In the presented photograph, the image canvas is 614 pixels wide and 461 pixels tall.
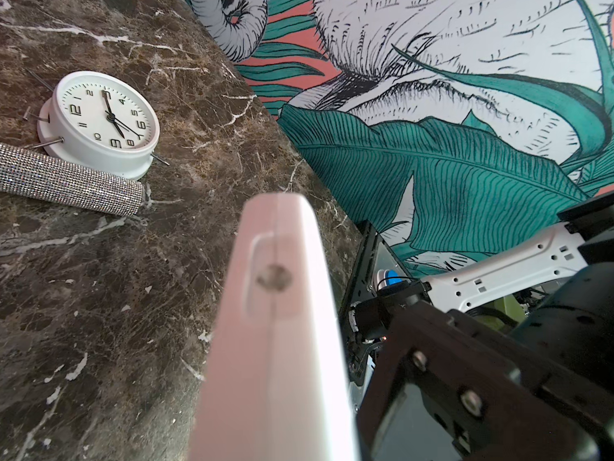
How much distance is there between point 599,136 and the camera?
0.543m

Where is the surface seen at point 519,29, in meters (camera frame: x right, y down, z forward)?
(0.364, -0.324, 0.498)

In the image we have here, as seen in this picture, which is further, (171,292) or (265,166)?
(265,166)

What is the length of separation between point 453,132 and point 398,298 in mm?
375

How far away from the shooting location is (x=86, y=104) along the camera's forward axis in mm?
275

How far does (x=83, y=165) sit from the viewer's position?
26.7 centimetres

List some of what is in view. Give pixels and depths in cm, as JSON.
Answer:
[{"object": "clock", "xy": [106, 119], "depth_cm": 28.6}]

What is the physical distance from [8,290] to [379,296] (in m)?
0.466

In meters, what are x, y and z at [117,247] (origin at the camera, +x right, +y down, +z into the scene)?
(-0.206, 0.017, 0.284)

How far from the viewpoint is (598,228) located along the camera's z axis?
36.3 centimetres

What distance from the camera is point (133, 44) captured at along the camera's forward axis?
1.367 feet

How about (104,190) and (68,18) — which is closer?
(104,190)

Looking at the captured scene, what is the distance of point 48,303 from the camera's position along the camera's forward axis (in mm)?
226

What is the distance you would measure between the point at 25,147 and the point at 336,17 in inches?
22.74

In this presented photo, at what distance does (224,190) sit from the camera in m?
0.434

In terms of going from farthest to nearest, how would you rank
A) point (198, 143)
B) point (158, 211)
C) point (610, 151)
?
point (610, 151) > point (198, 143) > point (158, 211)

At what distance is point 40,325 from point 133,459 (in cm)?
13.2

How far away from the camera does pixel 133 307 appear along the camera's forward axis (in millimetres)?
274
